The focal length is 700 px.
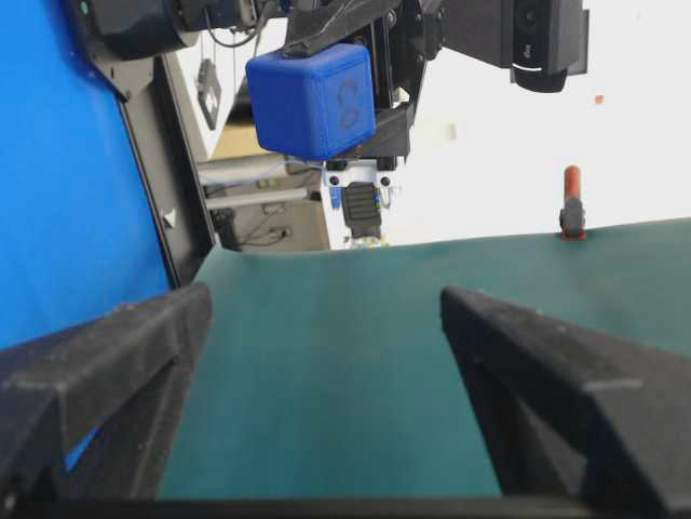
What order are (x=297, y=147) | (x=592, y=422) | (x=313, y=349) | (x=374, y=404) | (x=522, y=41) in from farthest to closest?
(x=313, y=349), (x=374, y=404), (x=522, y=41), (x=297, y=147), (x=592, y=422)

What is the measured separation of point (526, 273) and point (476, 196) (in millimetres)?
2494

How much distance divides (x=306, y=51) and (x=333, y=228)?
2.533 metres

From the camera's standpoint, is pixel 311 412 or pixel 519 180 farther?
pixel 519 180

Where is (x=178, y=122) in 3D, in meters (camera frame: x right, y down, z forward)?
(-0.212, -0.190, 0.914)

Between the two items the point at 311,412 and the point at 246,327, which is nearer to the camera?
the point at 311,412

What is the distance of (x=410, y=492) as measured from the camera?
24.32 inches

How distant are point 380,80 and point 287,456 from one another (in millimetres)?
425

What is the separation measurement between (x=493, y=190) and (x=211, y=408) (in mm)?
2735

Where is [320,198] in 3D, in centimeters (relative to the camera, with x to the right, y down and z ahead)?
(-8.2, -27.3, 272.1)

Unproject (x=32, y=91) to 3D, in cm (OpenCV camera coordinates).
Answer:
(-26.1, -15.0, 59.4)

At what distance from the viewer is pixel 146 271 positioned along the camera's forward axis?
0.793m

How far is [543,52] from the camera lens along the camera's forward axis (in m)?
0.380

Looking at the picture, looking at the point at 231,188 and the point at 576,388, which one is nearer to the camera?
the point at 576,388

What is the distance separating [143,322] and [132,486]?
0.028 m

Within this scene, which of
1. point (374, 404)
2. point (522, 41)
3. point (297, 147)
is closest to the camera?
point (297, 147)

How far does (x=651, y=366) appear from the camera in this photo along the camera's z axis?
0.100m

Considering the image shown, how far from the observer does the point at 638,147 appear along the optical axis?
122.15 inches

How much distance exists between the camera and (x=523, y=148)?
320.2cm

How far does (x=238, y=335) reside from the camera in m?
0.844

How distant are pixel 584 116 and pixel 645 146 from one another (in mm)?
297

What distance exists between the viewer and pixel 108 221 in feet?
2.334

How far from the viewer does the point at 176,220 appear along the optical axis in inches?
35.87
